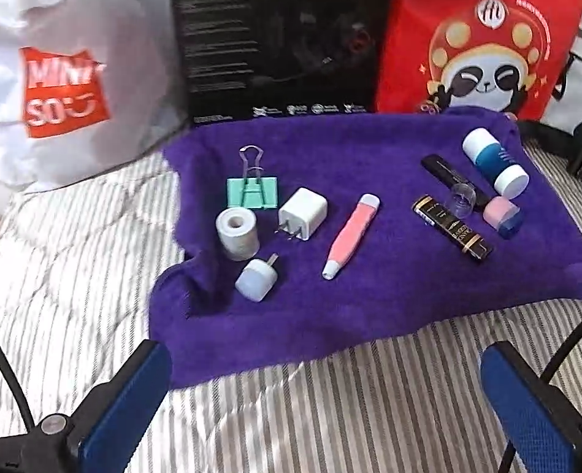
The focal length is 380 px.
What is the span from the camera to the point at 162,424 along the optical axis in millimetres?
216

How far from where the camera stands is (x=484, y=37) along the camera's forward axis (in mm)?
312

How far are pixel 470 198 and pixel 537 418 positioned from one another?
0.27 meters

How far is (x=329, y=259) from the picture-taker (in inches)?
11.00

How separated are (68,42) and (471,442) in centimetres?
40.2

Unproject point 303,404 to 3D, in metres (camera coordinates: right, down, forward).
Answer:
(0.006, 0.108, 0.226)

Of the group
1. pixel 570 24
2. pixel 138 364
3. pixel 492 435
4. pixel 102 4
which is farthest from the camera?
pixel 570 24

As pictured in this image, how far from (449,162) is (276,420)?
297 millimetres

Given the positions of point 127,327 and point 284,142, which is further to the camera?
point 284,142

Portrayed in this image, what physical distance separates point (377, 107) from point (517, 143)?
16.2 cm

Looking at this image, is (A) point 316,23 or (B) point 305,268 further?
(A) point 316,23

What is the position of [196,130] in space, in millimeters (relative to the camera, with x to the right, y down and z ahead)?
(-91, -100, 342)

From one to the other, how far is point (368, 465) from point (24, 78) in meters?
0.40

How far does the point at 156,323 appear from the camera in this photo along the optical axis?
0.731 feet

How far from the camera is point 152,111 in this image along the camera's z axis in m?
0.36

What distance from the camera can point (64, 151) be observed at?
308 millimetres

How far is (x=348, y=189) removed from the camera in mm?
336

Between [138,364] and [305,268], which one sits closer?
[138,364]

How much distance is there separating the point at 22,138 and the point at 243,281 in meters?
0.26

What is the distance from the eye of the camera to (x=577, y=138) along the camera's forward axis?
0.36 m

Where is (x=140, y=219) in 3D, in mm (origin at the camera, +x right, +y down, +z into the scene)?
(-139, -16, 327)

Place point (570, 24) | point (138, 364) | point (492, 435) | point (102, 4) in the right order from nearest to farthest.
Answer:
point (138, 364) → point (492, 435) → point (102, 4) → point (570, 24)

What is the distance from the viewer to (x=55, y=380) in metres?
0.23
